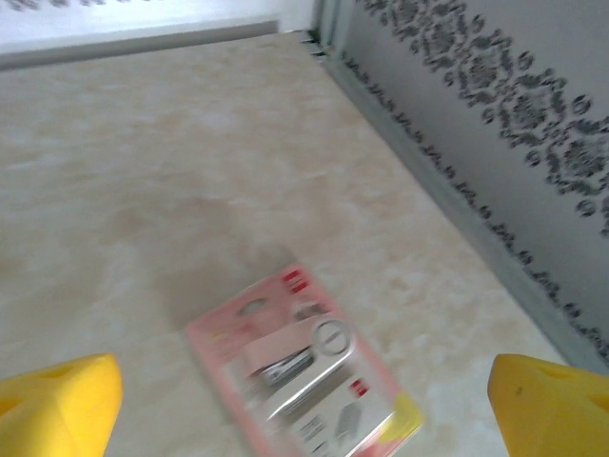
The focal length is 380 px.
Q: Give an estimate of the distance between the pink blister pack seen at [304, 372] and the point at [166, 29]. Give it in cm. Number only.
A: 41.8
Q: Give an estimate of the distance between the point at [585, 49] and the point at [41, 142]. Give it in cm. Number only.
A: 43.2
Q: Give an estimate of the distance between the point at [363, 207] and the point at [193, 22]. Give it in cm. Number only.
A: 31.4
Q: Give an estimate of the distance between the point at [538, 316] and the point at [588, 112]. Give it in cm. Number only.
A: 15.9
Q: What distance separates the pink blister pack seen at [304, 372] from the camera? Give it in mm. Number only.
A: 214
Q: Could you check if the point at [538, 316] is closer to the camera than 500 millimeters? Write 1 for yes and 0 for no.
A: 1
